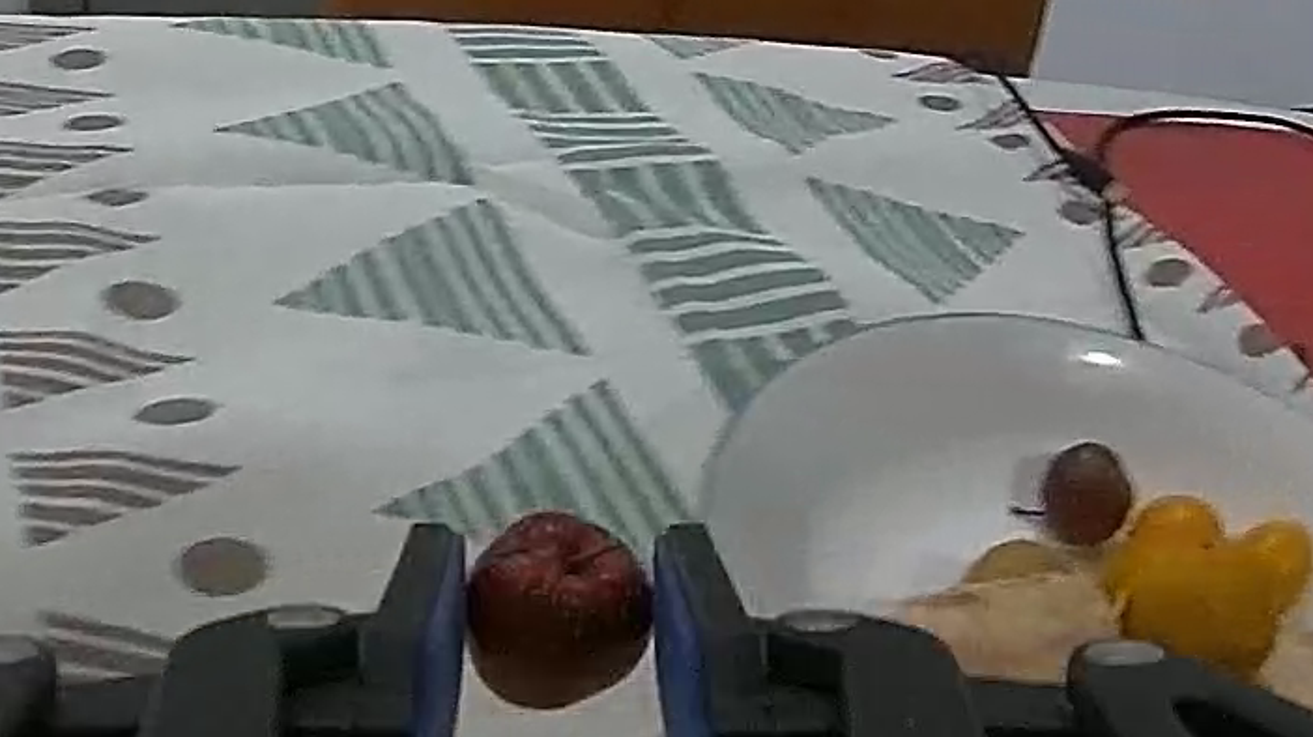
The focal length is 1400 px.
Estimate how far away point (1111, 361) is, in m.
0.34
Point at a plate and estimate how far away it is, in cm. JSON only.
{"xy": [881, 421], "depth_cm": 31.3}
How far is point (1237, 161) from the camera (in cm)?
59.2
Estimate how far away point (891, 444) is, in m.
0.31
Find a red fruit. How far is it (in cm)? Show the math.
Pixel: (558, 608)
Edges: (559, 511), (559, 709)
Apparent size = 709 - 511 = 198 px
Real size: about 2.1 cm
Distance from the camera = focal length * real size / apparent size = 1400 * 2.1 / 198 = 14.8 cm
